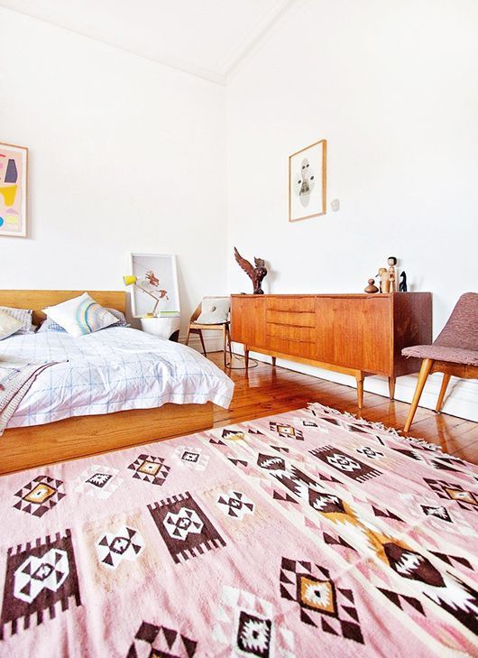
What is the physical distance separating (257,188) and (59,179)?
86.7 inches

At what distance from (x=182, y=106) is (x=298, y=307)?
323cm

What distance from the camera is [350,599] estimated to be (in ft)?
2.89

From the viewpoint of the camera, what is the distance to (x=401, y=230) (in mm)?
2555

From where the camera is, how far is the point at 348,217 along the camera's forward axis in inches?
117

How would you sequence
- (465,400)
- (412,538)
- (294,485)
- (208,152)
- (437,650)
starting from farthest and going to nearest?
(208,152) → (465,400) → (294,485) → (412,538) → (437,650)

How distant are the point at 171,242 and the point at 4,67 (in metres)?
2.31

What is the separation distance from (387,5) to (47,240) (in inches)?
143

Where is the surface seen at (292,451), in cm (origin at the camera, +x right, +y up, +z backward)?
(27, -62, -172)

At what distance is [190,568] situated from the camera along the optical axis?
984mm

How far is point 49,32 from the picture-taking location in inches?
141

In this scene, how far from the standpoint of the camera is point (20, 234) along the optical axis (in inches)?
137

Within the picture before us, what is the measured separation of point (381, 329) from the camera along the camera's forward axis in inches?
88.5

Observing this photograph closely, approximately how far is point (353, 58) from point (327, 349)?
243 cm

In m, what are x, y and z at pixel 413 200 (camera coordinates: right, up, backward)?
(1.25, 0.92, -2.47)

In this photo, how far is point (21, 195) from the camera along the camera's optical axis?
3.46 m

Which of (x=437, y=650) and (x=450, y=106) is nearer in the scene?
(x=437, y=650)

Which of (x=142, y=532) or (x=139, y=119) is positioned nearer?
(x=142, y=532)

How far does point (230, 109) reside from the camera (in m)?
4.58

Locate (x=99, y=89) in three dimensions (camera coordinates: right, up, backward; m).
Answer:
(-1.56, 2.68, -3.86)

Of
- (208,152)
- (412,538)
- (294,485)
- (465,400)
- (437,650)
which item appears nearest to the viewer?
(437,650)

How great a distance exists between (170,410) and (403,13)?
3160mm
